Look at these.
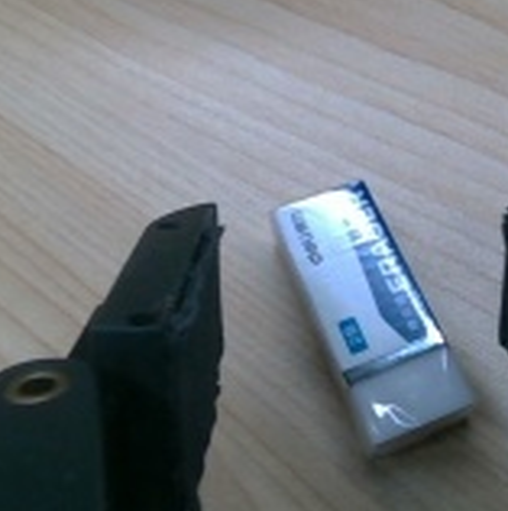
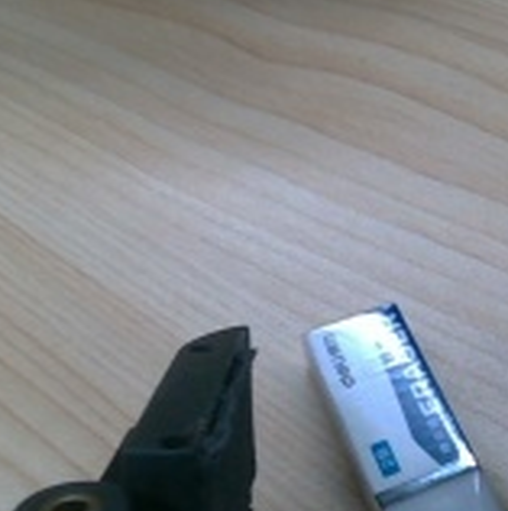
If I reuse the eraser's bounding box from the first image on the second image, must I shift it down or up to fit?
down

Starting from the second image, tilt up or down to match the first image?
down

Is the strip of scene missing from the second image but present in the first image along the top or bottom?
bottom

